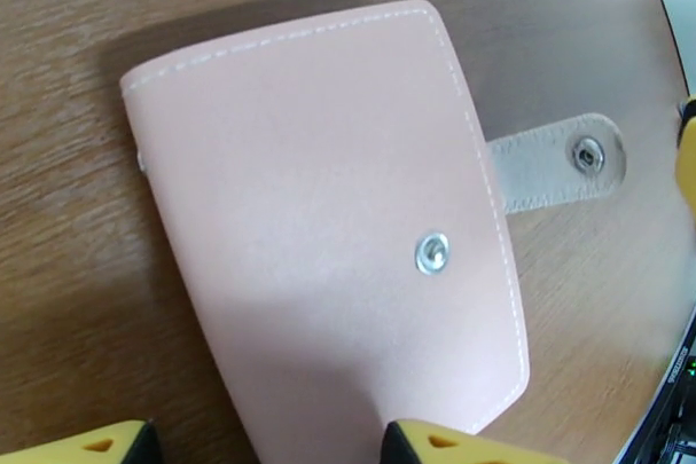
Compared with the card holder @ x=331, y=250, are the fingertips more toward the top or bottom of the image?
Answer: Bottom.
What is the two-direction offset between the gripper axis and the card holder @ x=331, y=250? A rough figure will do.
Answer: 1 cm right and 3 cm up.
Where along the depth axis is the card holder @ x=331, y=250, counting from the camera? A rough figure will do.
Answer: 9 cm.
